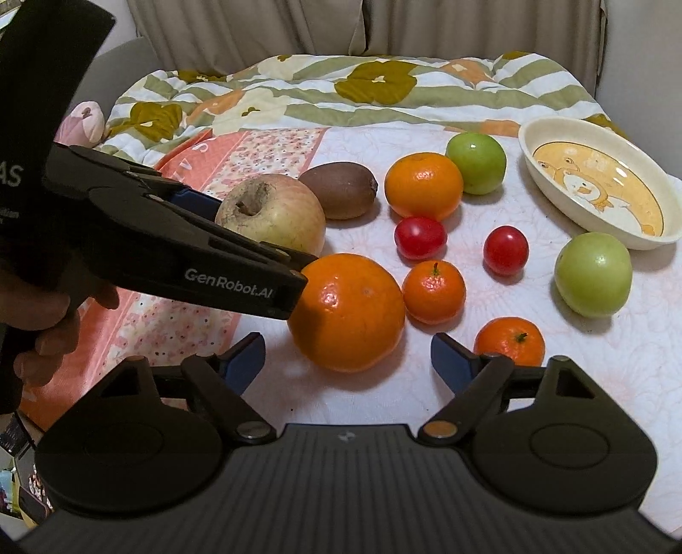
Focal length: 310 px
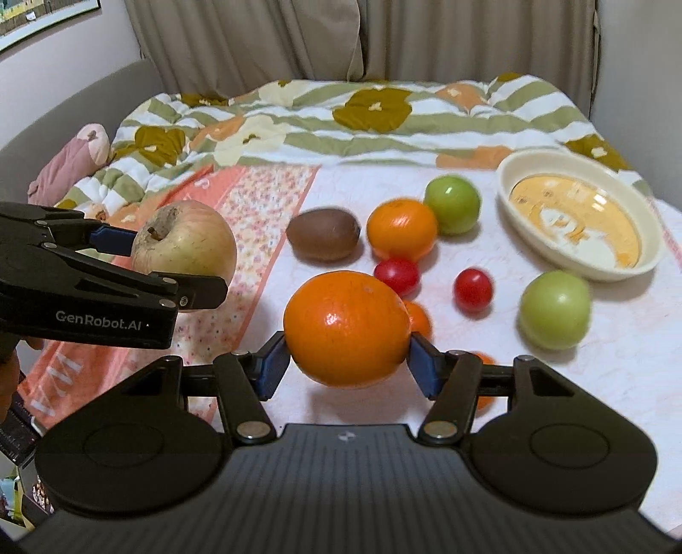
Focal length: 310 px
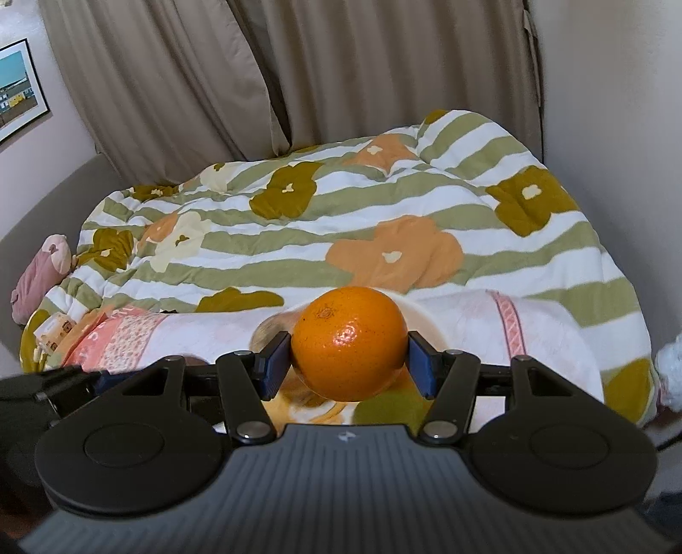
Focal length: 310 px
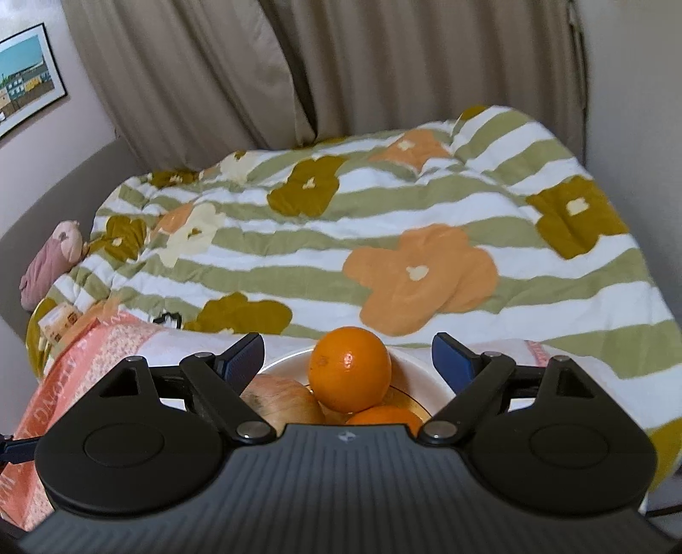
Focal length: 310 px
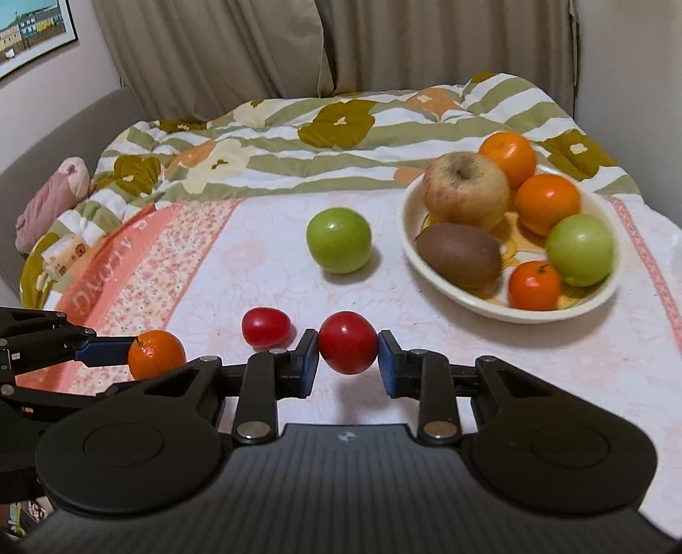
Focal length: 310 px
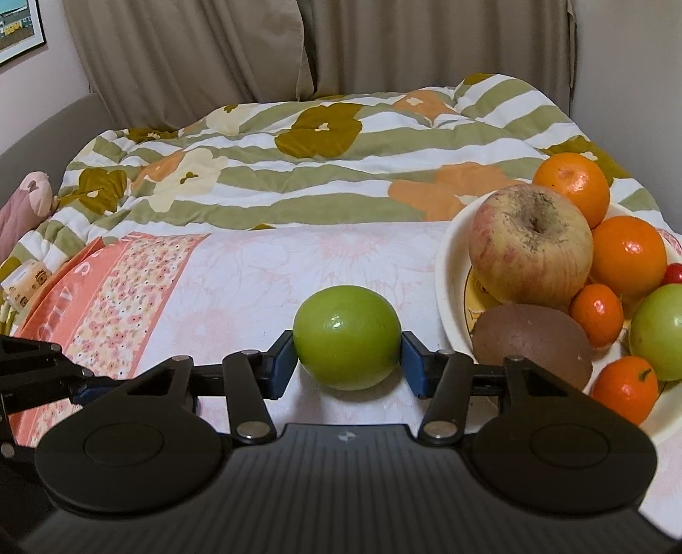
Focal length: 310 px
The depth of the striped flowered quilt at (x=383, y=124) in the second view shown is 84.9 centimeters.
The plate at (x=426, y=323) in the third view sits 26.6 centimeters from the camera.
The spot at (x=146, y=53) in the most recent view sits 97.4 centimeters from the camera.
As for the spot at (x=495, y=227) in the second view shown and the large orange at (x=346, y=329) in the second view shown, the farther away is the spot at (x=495, y=227) in the second view shown.
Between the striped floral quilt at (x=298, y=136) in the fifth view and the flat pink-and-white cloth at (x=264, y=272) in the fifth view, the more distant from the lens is the striped floral quilt.
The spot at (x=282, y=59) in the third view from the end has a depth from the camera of 86.5 centimeters.
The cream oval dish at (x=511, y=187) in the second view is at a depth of 30.0 centimeters.
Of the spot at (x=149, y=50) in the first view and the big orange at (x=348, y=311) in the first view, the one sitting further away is the spot at (x=149, y=50) in the first view.
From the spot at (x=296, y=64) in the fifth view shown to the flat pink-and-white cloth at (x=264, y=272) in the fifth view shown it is 109.2 centimeters.
